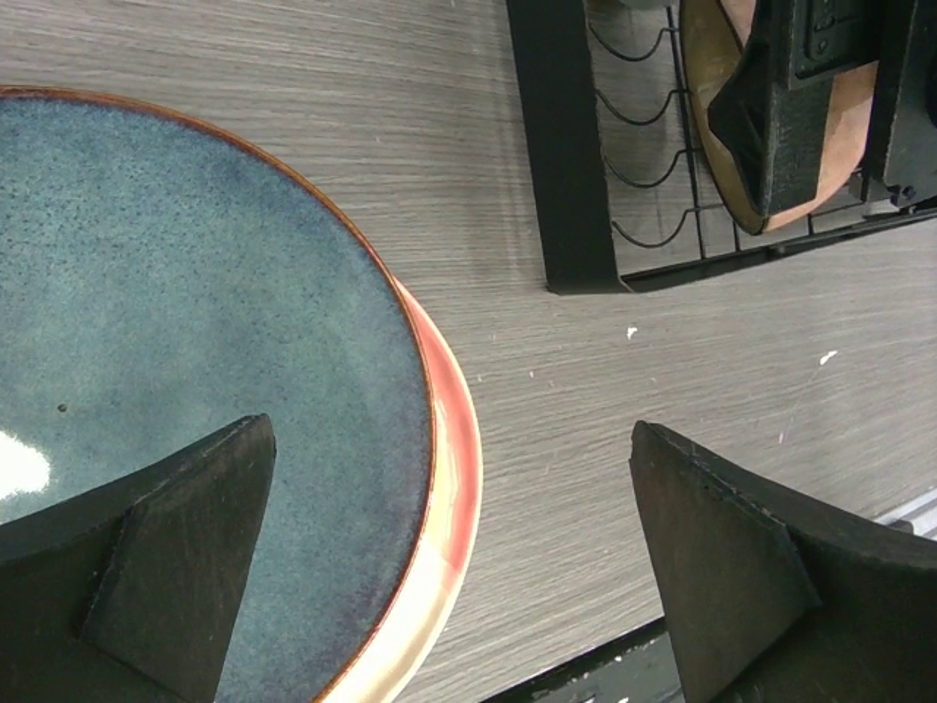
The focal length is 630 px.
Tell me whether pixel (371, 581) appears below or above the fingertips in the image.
Below.
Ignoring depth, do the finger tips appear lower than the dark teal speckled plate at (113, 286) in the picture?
Yes.
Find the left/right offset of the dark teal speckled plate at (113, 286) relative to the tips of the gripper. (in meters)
0.104 meters left.
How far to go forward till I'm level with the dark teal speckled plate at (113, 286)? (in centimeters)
5.9 centimeters.
